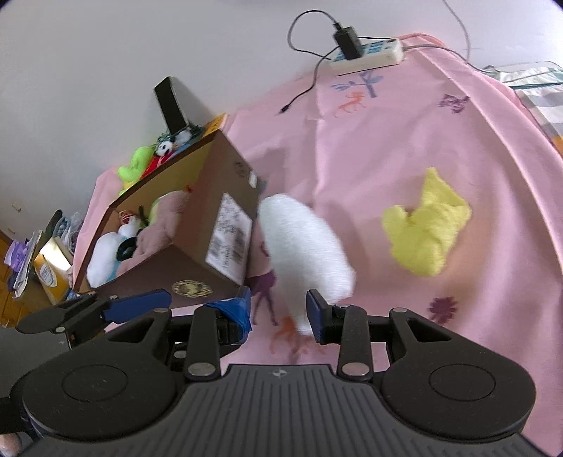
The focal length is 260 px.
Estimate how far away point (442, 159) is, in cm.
25.4
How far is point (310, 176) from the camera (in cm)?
35.5
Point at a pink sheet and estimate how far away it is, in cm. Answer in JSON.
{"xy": [350, 154], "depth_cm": 34.0}
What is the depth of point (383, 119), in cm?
34.7
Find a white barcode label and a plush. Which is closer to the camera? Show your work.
White barcode label: at (227, 251), depth ≈ 29.1 cm
Plush: at (308, 256), depth ≈ 21.7 cm
Compare the depths: 21.7 < 29.1
Answer: plush
